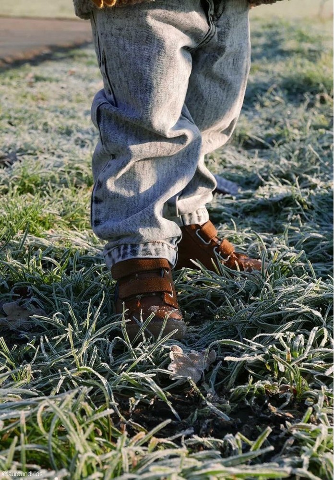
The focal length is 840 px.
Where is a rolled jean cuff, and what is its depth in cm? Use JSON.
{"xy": [140, 252], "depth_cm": 116.7}
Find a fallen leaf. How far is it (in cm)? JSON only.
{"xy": [189, 363], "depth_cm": 108.5}
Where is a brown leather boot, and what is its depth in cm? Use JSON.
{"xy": [210, 250], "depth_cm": 132.9}
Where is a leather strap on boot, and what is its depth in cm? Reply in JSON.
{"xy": [143, 280], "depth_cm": 116.4}
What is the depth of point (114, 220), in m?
1.170
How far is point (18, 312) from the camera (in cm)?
121.9
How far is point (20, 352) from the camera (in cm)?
110.6
